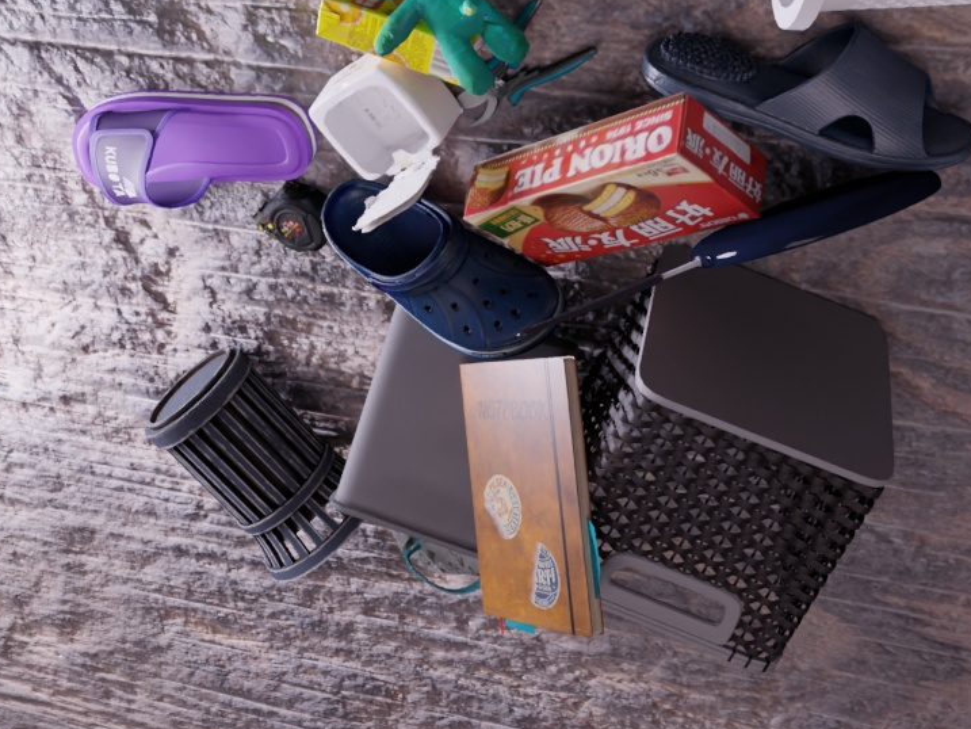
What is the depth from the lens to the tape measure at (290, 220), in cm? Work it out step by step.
Edge pixels: (298, 179), (298, 251)
True size across the line of sight ≈ 7.1 cm
Size in pixels = 251 - 179 = 72 px
Focal length ≈ 1240 px
Distance = focal length · true size / size in pixels = 1240 · 7.1 / 72 = 122.3 cm
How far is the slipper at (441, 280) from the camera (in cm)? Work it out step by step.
Edge pixels: (323, 205), (545, 336)
True size across the line of sight ≈ 23.7 cm
Size in pixels = √((545 - 323)² + (336 - 205)²) = 258 px
Distance = focal length · true size / size in pixels = 1240 · 23.7 / 258 = 113.9 cm
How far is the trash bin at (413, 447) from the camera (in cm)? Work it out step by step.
Edge pixels: (403, 309), (403, 533)
True size across the line of sight ≈ 22.2 cm
Size in pixels = 533 - 309 = 224 px
Distance = focal length · true size / size in pixels = 1240 · 22.2 / 224 = 122.9 cm
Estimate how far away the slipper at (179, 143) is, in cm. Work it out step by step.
Edge pixels: (72, 149), (314, 149)
True size across the line of sight ≈ 23.4 cm
Size in pixels = 314 - 72 = 242 px
Distance = focal length · true size / size in pixels = 1240 · 23.4 / 242 = 119.9 cm
